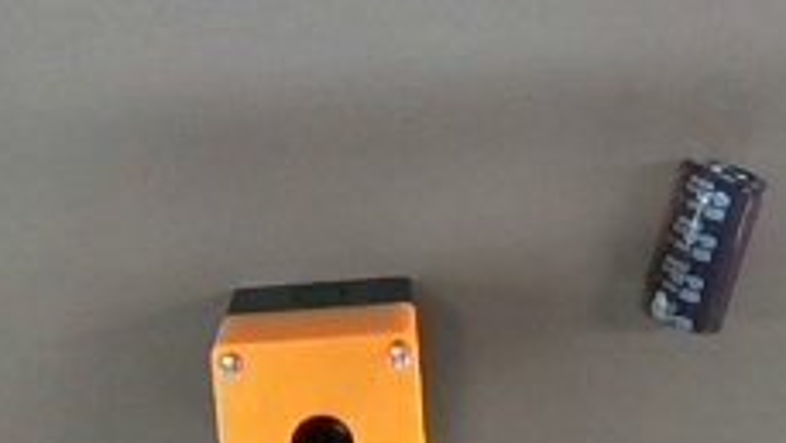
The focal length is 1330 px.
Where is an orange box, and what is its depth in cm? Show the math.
Pixel: (320, 362)
Edges: (217, 422), (419, 408)
Size in the image = √((419 − 217)² + (422 − 408)²) = 202 px
Physical size ≈ 7.1 cm
Depth = focal length × physical size / size in the image = 1330 × 7.1 / 202 = 46.7 cm
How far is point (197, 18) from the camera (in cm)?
50.4
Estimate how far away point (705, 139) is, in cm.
52.0
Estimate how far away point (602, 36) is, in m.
0.511
